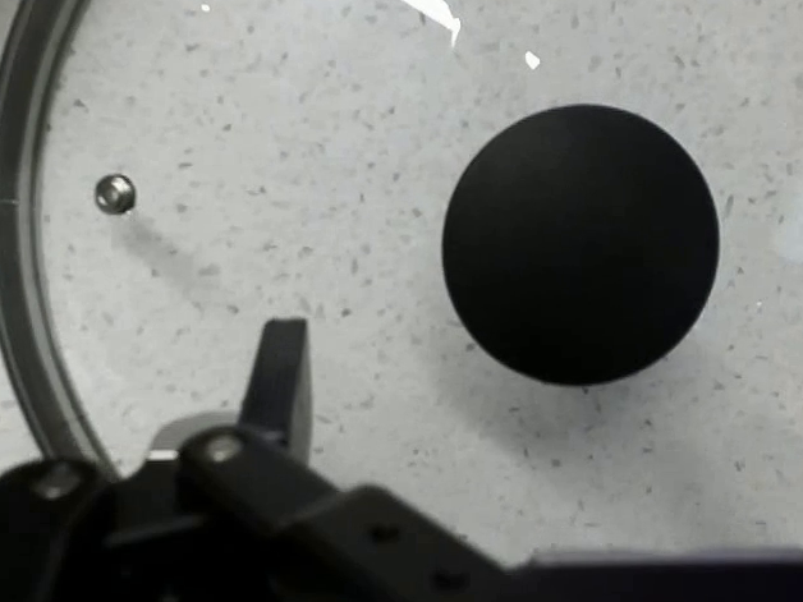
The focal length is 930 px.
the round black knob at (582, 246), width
The breadth of the round black knob at (582, 246) is about 0.057 metres.
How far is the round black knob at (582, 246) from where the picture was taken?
In camera coordinates, the round black knob at (582, 246) has a depth of 0.190 metres.
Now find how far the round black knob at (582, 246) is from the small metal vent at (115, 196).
The straight-line distance between the small metal vent at (115, 196) and the round black knob at (582, 246) is 0.115 metres.
